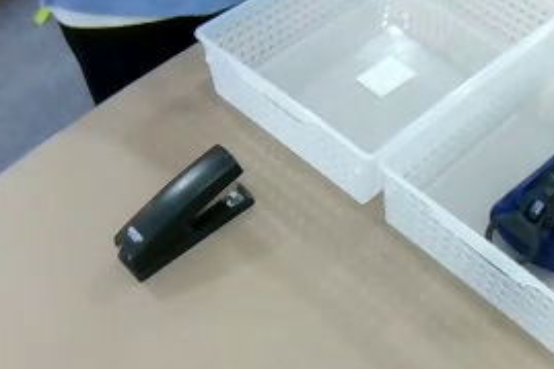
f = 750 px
Measured along its longest side, the black stapler at x=200, y=198 is about 115 mm.
